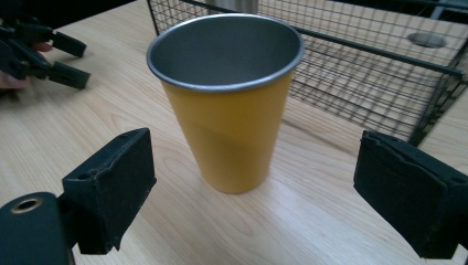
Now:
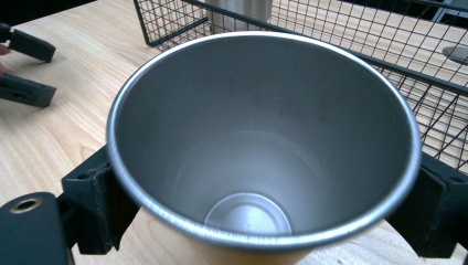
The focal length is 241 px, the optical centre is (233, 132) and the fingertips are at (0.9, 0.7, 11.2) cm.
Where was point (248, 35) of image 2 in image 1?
[224, 16]
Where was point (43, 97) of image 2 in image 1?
[81, 81]
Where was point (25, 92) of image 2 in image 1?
[70, 75]
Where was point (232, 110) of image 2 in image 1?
[218, 66]
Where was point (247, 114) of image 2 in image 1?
[229, 68]
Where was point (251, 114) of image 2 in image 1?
[231, 68]
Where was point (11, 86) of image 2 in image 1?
[60, 71]
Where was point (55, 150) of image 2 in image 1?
[92, 117]
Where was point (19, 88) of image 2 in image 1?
[65, 73]
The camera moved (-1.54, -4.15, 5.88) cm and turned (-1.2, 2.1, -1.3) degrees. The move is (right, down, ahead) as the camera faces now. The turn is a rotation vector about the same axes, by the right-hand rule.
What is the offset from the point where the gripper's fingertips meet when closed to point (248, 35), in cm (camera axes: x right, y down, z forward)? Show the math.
Same point in image 1: (224, 16)
Lens distortion: small
Corrected for the turn = (224, 16) rotated by (1.2, -2.1, 1.3) degrees = (218, 9)
Shift in x = 218 − 248 = -30 px
Pixels from centre = 218 − 233 = -15 px
Depth = (focal length × move right − pixels from centre × move ahead) / shift = (241 × (-1.54) − (-15) × 5.88) / (-30) = (-371.14 − (-88.2)) / (-30) = -282.94 / (-30) = 9.4 cm
Right of the camera = (x − centre x) × depth / focal length = (248 − 233) × 9.4 / 241 = 0.6 cm
Down from the camera = (y − centre y) × depth / focal length = (35 − 132) × 9.4 / 241 = -3.8 cm
From the fingertips = (right, down, depth) − fingertips = (0.6, -3.8, 9.4) − (0.9, 0.7, 11.2) = (-0.3, -4.5, -1.8) cm
Between the fingers? no
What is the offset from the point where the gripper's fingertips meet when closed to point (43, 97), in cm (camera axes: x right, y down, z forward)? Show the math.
Same point in image 1: (81, 81)
Lens distortion: small
Corrected for the turn = (81, 81) rotated by (1.2, -2.1, 1.3) degrees = (69, 71)
Shift in x = 69 − 43 = 26 px
Pixels from centre = 69 − 233 = -164 px
Depth = (focal length × move right − pixels from centre × move ahead) / shift = (241 × (-1.54) − (-164) × 5.88) / 26 = (-371.14 − (-964.32)) / 26 = 593.18 / 26 = 22.8 cm
Right of the camera ≈ -18.2 cm
Down from the camera ≈ -3.3 cm
From the fingertips = (right, down, depth) − fingertips = (-18.2, -3.3, 22.8) − (0.9, 0.7, 11.2) = (-19.1, -4.0, 11.6) cm
Between the fingers? no
